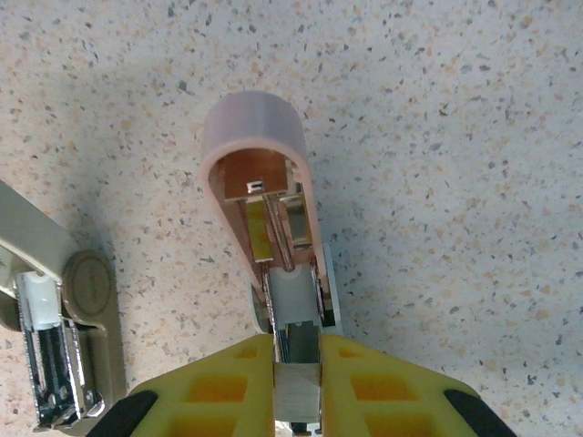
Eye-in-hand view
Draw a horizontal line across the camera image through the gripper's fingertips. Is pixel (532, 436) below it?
Yes
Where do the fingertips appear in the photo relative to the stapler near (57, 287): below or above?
Below
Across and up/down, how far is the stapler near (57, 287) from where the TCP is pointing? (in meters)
0.077 m left and 0.003 m up
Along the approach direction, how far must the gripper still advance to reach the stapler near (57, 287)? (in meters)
Around 0.024 m
